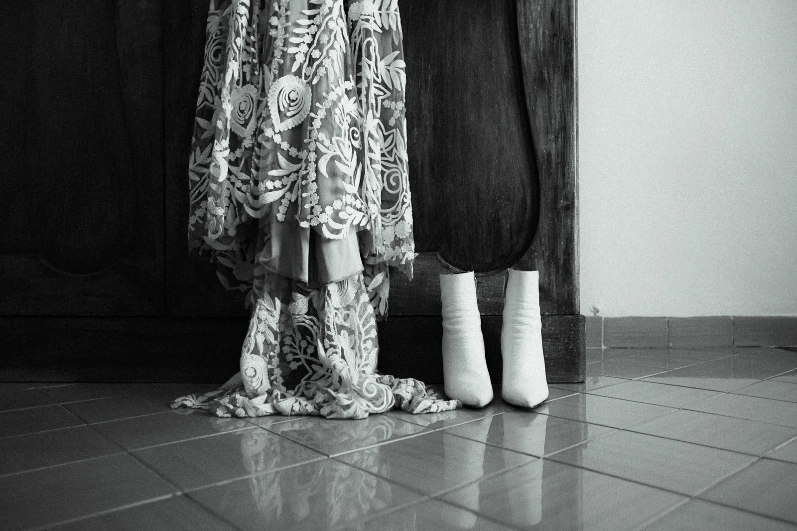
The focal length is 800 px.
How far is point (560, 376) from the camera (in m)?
1.599
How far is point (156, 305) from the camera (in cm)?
164.9
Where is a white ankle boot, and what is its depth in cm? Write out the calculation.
Position in the image: (464, 341)
Edges: (456, 274), (470, 405)
Span in pixels = sqrt((470 - 456)^2 + (405 - 274)^2) = 132 px
Physical span ≈ 24.0 cm
Distance from the camera = focal length * physical span / span in pixels = 800 * 24.0 / 132 = 145.5 cm
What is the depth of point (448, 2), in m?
1.608
